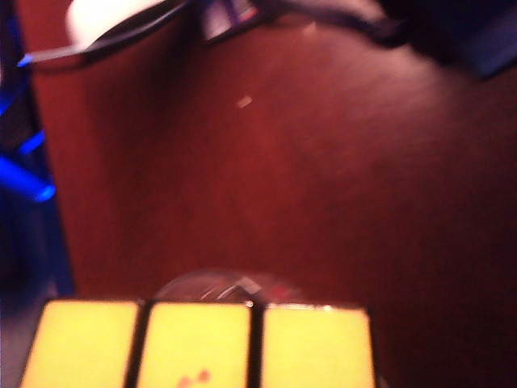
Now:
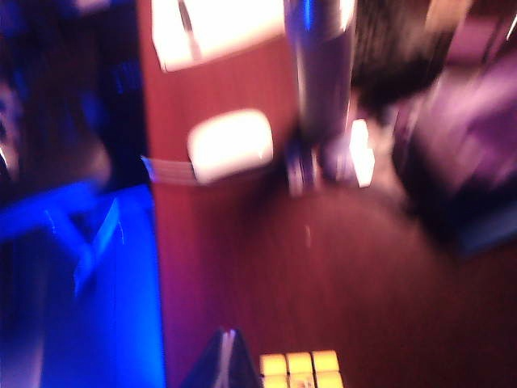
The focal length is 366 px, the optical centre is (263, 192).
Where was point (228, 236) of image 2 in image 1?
[134, 122]
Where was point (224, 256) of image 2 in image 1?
[133, 151]
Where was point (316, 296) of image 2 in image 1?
[263, 182]
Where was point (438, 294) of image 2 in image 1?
[443, 147]
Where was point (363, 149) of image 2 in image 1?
out of view
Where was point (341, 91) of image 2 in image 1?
out of view
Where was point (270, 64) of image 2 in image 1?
out of view
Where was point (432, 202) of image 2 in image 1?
[426, 6]
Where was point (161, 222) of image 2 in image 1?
[45, 121]
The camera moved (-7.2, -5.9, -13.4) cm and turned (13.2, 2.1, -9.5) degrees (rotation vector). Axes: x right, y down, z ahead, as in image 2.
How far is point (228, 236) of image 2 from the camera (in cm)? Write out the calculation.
Same point in image 1: (134, 122)
Lens distortion: small
Corrected for the turn = (134, 122) rotated by (-13.2, -2.1, 9.5) degrees = (128, 185)
Shift in x = 128 - 228 = -100 px
Pixels from centre = 128 - 263 = -135 px
Depth = (focal length · move right - pixels from centre · move ahead) / shift = (366 · (-7.2) - (-135) · (-13.4)) / (-100) = (-2635.2 - 1809) / (-100) = -4444.2 / (-100) = 44.4 cm
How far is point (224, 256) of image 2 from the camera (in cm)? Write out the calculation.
Same point in image 1: (133, 151)
Lens distortion: small
Corrected for the turn = (133, 151) rotated by (-13.2, -2.1, 9.5) degrees = (120, 213)
Shift in x = 120 - 224 = -104 px
Pixels from centre = 120 - 263 = -143 px
Depth = (focal length · move right - pixels from centre · move ahead) / shift = (366 · (-7.2) - (-143) · (-13.4)) / (-104) = (-2635.2 - 1916.2) / (-104) = -4551.4 / (-104) = 43.8 cm
